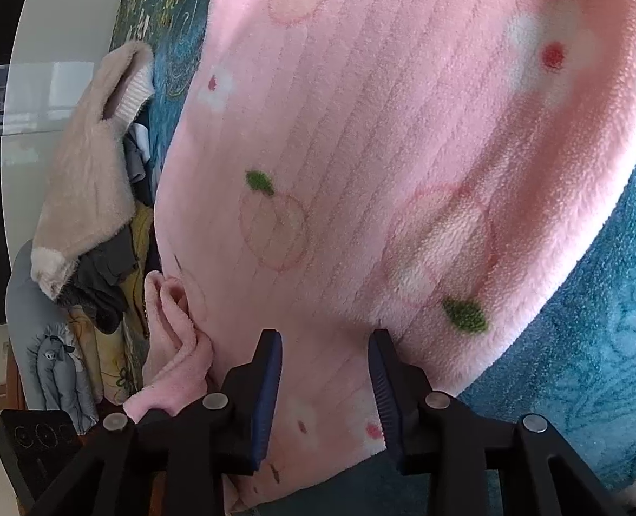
the camera and the point at 119,209 more than 20 cm apart?
Answer:
yes
So how far is the point at 529,58 from the point at 119,209?
Answer:
Somewhere around 40.8 cm.
Depth estimate for the point at 529,58, please.
Answer:
About 6.2 cm.
The point at 495,190 is how far from the point at 364,261?
Answer:
Roughly 5.3 cm.
What's the straight distance from the point at 440,171 over to the point at 396,70?
Answer:
About 3.5 cm.
